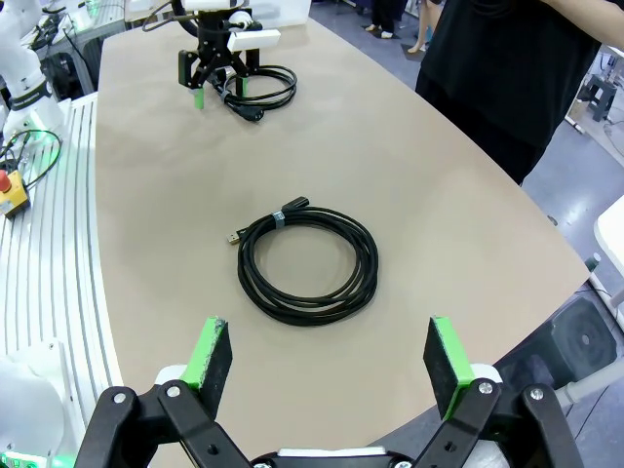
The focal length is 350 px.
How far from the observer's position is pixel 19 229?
22.73 inches

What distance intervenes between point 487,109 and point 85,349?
868 millimetres

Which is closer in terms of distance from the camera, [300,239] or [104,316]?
[300,239]

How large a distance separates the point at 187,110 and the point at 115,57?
427mm

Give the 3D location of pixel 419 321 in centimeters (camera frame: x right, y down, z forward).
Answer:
(11.3, 8.3, 35.7)

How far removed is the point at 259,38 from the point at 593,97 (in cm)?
362.1

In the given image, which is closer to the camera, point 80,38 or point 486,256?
point 486,256

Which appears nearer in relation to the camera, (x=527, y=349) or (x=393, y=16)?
(x=527, y=349)

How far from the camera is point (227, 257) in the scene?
0.39 metres

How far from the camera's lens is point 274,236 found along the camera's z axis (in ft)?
1.36

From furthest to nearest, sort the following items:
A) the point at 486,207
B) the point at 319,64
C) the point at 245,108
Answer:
the point at 319,64 > the point at 245,108 > the point at 486,207

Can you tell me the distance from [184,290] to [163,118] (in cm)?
34.9

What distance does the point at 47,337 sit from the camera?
449 millimetres

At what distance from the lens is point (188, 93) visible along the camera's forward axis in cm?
60.4

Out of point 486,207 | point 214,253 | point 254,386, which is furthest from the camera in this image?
point 486,207

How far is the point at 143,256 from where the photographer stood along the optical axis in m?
0.39

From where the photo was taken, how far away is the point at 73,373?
1.387 feet

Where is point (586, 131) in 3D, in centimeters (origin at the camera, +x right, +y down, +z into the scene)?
(246.0, -100.3, 238.8)

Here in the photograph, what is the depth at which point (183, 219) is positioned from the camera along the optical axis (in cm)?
42.2

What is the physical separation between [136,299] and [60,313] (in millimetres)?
267

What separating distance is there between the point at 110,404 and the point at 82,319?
1.683 ft

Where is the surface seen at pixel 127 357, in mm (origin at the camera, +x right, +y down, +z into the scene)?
(-191, 118, 316)

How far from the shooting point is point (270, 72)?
2.113 ft
